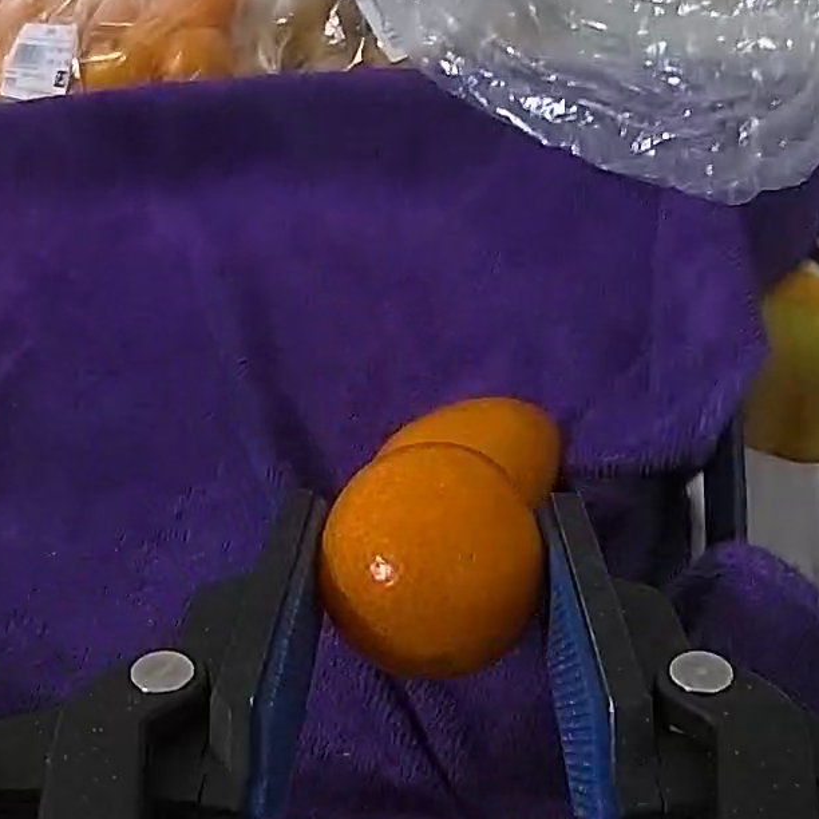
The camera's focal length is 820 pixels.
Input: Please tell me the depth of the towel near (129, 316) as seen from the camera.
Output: About 23.1 cm
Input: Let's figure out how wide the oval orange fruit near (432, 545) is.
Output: About 2.9 cm
